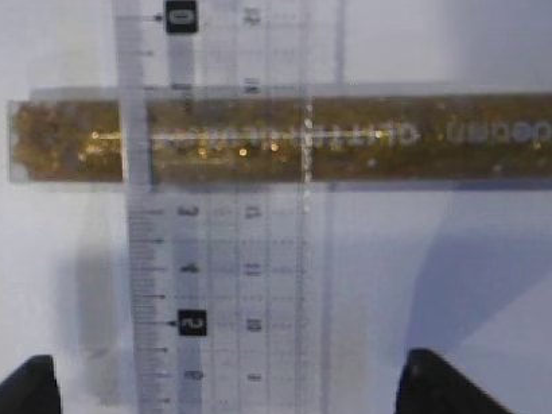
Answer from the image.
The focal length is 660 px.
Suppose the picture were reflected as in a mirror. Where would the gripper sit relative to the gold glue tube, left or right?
right
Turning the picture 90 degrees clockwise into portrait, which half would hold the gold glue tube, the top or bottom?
bottom
